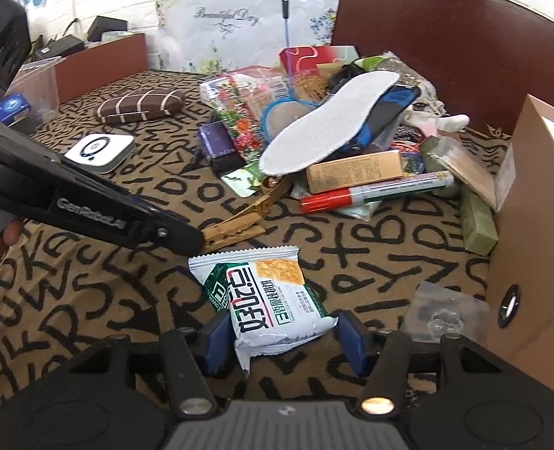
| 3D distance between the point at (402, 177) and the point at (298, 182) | 0.092 metres. |
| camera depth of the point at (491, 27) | 0.294 metres. |
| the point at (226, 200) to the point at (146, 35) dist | 0.718 metres. |
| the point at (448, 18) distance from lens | 0.327 metres. |
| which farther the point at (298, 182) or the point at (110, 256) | The point at (298, 182). |
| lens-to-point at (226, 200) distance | 0.273 metres. |
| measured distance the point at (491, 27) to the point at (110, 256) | 0.539 metres. |
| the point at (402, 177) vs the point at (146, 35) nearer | The point at (402, 177). |
